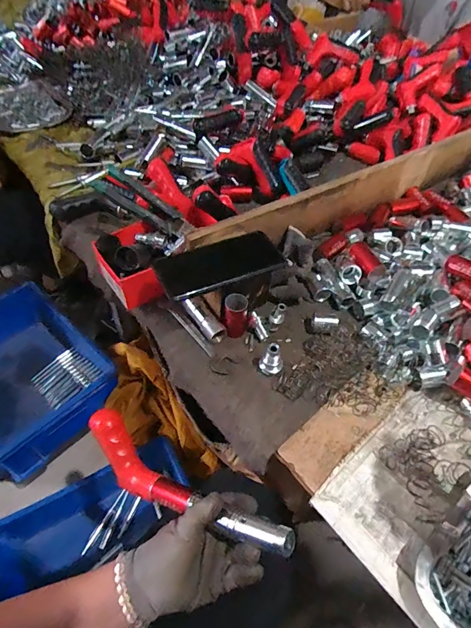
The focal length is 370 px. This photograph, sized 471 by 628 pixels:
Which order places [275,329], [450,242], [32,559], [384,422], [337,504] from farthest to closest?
[32,559]
[450,242]
[275,329]
[384,422]
[337,504]

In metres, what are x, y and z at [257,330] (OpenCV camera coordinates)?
(0.031, 0.022, 0.514)

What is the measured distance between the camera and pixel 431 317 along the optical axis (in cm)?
50.9

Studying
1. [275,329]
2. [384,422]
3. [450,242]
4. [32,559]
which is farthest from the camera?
[32,559]

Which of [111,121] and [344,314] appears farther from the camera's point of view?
[111,121]

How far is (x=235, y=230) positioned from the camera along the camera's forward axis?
53.8cm

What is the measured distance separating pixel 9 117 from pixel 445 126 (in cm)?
103.1

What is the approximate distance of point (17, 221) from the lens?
111.2cm

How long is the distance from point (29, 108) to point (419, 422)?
3.667 ft

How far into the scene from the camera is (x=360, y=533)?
36.8 cm

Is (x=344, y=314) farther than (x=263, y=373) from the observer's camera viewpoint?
Yes

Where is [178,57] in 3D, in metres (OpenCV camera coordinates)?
(-0.151, -0.673, 0.976)

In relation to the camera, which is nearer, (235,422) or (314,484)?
(314,484)

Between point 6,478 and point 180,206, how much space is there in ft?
2.640

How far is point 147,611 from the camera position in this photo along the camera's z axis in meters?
0.375

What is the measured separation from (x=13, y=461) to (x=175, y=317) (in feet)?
1.647

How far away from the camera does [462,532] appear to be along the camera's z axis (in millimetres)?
365

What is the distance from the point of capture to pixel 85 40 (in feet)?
3.485

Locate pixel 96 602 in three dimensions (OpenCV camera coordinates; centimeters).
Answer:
(-13.7, 28.4, 36.5)

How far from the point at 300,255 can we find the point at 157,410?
0.523 m

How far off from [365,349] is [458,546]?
0.752 ft

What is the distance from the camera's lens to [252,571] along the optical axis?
0.361m

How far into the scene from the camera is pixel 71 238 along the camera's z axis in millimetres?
665
